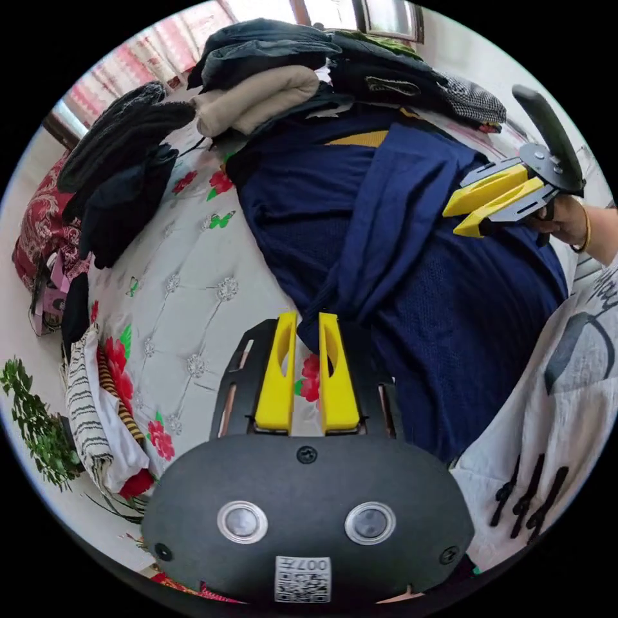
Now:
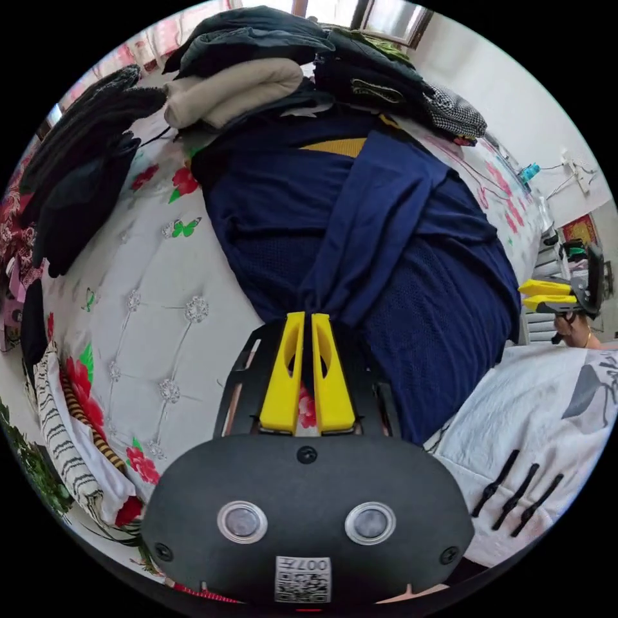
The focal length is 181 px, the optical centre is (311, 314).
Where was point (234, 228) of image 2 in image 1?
[262, 215]
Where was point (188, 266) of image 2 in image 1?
[222, 251]
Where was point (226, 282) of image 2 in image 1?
[256, 264]
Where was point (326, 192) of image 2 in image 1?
[350, 178]
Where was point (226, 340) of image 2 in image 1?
[253, 316]
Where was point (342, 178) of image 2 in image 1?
[366, 165]
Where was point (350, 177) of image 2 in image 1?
[374, 164]
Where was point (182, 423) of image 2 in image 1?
[202, 399]
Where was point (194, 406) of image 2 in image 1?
[215, 382]
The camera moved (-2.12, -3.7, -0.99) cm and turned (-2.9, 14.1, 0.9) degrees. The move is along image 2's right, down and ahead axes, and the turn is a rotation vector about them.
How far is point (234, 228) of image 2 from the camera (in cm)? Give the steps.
Match in image 1: (262, 215)
Lens distortion: too large to triangulate
Estimated depth ≈ 20.7 cm
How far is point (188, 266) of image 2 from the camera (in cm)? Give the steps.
Match in image 1: (222, 251)
Lens distortion: too large to triangulate
Estimated depth ≈ 21.1 cm
